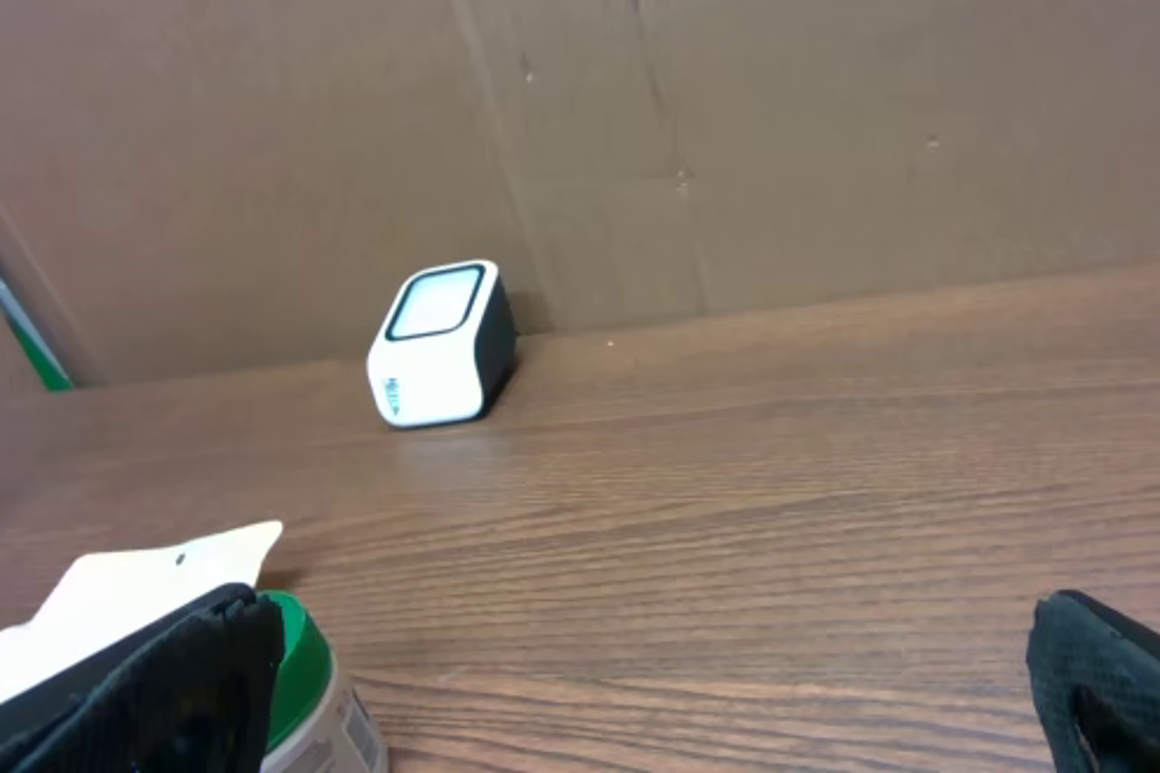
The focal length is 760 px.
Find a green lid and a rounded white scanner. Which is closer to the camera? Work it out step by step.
Green lid: pixel (304, 677), depth ≈ 26.3 cm
Rounded white scanner: pixel (444, 346), depth ≈ 56.5 cm
Depths: 26.3 < 56.5
Closer: green lid
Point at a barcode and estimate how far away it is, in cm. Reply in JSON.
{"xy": [360, 734], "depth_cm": 28.9}
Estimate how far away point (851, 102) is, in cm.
55.7
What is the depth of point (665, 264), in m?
0.654
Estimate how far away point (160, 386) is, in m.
0.832
